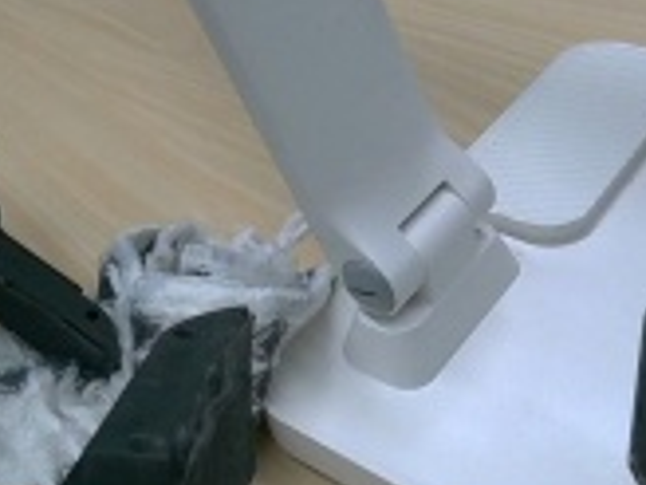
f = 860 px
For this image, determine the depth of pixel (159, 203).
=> 28.1 cm
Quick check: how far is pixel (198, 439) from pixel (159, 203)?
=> 21.3 cm
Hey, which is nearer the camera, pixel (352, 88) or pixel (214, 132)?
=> pixel (352, 88)
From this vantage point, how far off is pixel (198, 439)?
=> 7.4 cm
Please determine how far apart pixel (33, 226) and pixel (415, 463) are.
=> 17.0 cm
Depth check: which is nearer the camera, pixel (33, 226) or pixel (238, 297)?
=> pixel (238, 297)
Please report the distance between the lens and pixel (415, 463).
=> 16.4 cm
